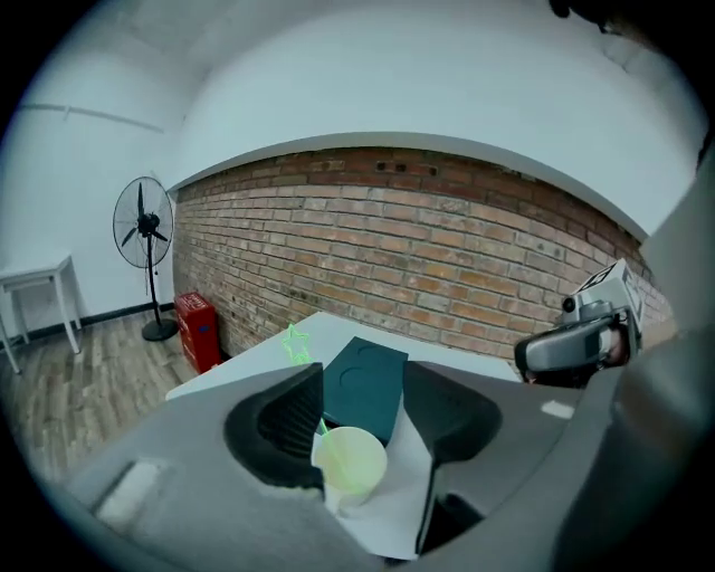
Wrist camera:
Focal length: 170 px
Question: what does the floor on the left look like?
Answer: it has a greyish-brown wood plank pattern.

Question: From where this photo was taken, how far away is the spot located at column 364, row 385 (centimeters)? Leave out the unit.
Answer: 27.6

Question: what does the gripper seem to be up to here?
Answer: handling a pale cup

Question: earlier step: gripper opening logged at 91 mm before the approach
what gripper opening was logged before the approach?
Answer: 91 mm

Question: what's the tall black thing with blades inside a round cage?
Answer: a standing fan

